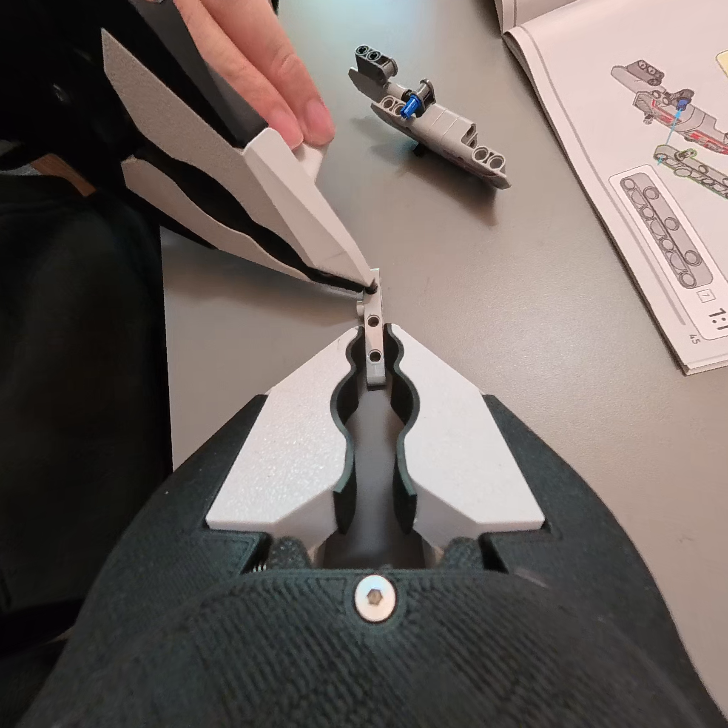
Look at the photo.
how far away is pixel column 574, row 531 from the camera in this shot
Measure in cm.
6.1

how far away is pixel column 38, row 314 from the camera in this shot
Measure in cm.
19.4

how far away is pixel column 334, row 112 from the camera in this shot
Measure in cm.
19.9

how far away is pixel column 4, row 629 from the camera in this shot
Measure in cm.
16.4

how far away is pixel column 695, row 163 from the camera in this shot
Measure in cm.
13.6

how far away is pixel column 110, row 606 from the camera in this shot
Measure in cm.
5.4

